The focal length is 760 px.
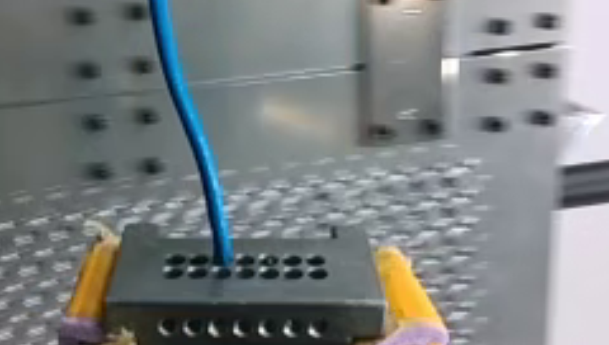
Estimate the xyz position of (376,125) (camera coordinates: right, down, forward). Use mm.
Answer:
(44, -29, 468)

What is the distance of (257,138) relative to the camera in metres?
0.458

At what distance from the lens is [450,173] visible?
0.492 meters

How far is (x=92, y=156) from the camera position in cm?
44.0

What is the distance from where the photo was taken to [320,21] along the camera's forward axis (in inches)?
17.53

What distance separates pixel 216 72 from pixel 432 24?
0.130 meters

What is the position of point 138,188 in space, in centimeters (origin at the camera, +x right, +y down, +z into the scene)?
(-10.0, 1.0, 45.2)

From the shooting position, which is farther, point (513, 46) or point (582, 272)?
point (582, 272)

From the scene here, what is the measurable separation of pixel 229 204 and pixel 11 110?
0.459 ft

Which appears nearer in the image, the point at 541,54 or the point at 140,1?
the point at 140,1

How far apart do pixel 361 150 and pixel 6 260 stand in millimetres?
225

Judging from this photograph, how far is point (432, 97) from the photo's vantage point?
1.536 ft

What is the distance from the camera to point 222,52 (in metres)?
0.438

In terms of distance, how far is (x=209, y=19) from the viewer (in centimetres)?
43.1

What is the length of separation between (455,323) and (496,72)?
0.170m

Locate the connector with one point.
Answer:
(244, 287)

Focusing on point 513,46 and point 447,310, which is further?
point 447,310

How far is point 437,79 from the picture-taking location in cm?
46.6
